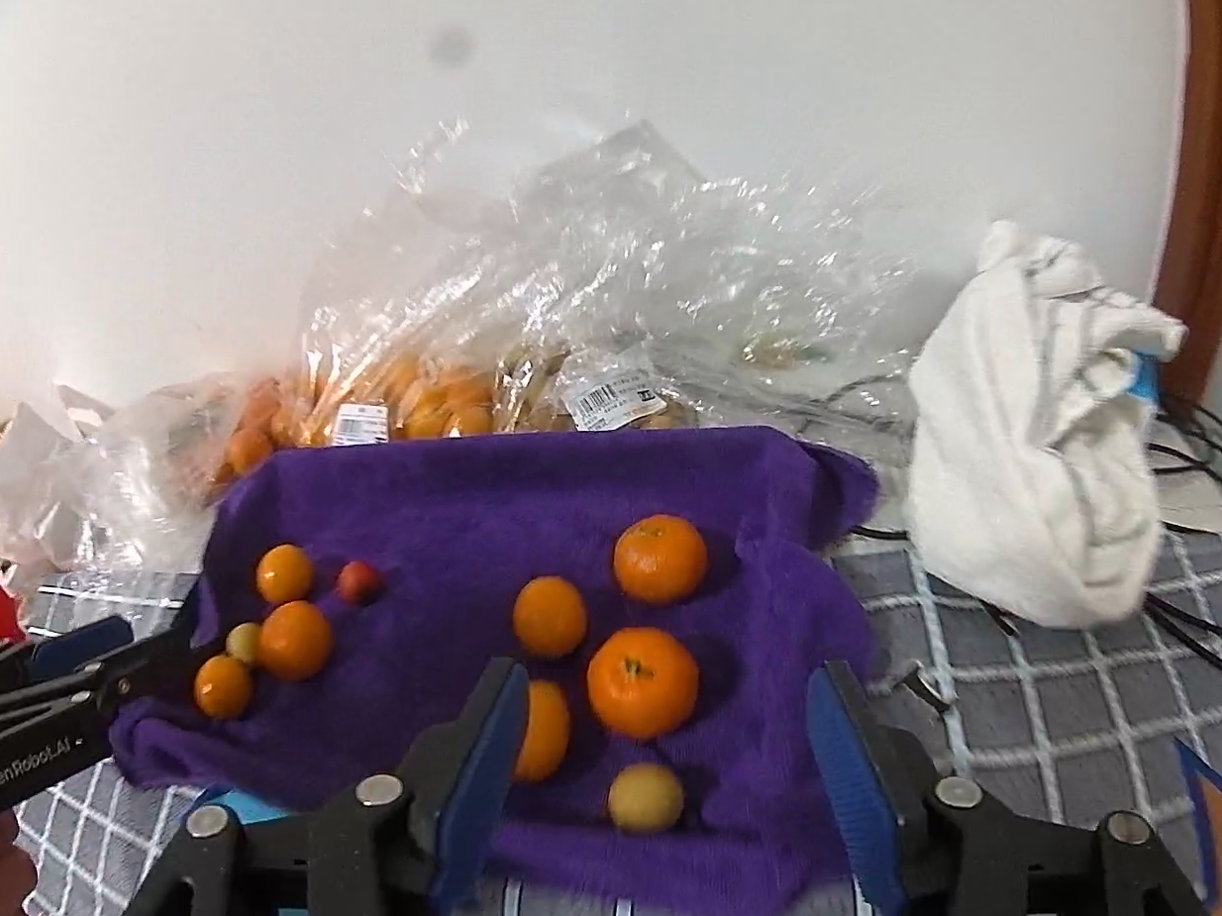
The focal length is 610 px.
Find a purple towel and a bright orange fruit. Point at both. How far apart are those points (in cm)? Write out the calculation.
Purple towel: at (459, 520), depth ≈ 32.9 cm
Bright orange fruit: at (642, 676), depth ≈ 21.4 cm
Offset across the image ≈ 12.1 cm
Depth offset = 32.9 - 21.4 = 11.5 cm
Distance = √(offset across the image² + depth offset²) = √(12.1² + 11.5²) = 16.7 cm
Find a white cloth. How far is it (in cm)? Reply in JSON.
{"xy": [1032, 489], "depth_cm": 21.4}
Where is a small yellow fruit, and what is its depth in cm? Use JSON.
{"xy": [647, 793], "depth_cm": 19.2}
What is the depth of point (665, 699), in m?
0.213
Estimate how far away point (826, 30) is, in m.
0.285
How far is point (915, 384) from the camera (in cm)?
30.8
